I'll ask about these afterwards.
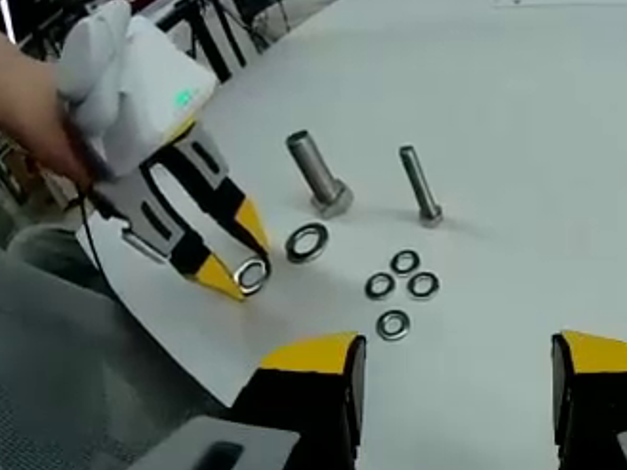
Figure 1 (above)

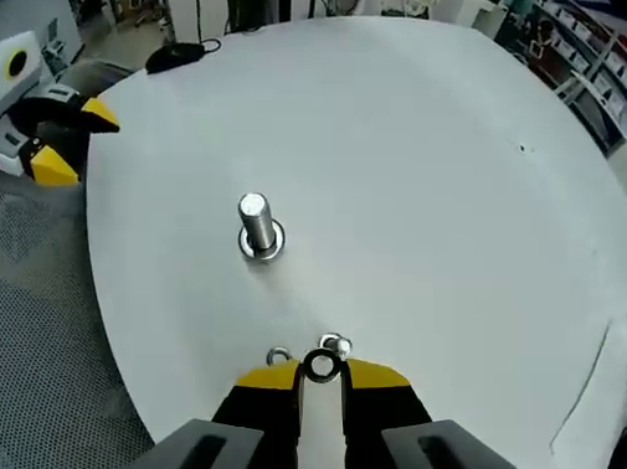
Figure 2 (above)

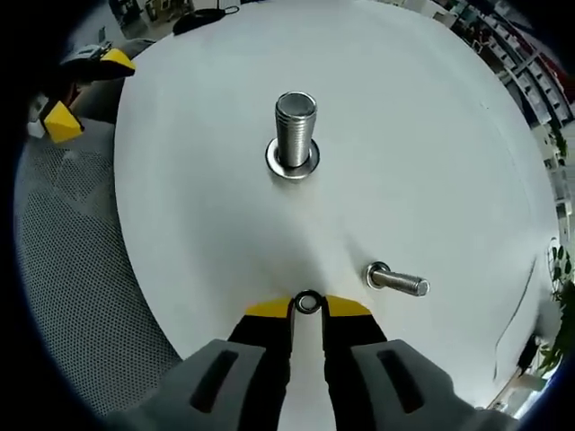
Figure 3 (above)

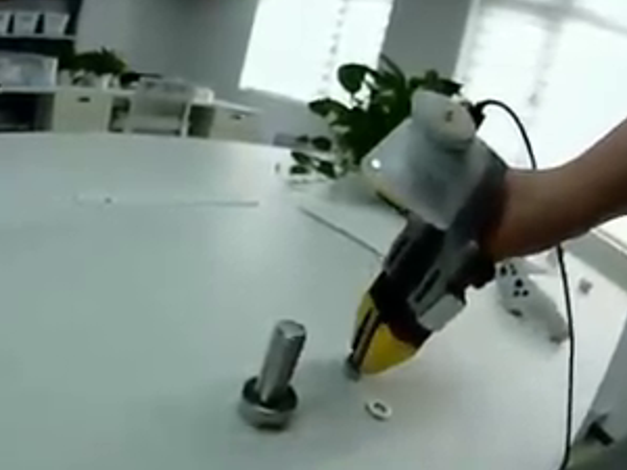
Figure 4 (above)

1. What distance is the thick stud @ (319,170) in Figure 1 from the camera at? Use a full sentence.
From where the picture was taken, the thick stud @ (319,170) in Figure 1 is about 291 mm away.
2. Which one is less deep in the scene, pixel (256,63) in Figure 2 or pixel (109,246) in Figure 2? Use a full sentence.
Between pixel (256,63) in Figure 2 and pixel (109,246) in Figure 2, the lens is nearest to pixel (109,246) in Figure 2.
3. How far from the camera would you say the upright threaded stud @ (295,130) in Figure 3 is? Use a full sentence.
Seen from the camera, the upright threaded stud @ (295,130) in Figure 3 lies at a depth of 85 mm.
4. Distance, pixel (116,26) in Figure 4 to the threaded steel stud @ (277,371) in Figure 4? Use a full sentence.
As the crow flies, pixel (116,26) in Figure 4 to the threaded steel stud @ (277,371) in Figure 4 is 5741 mm.
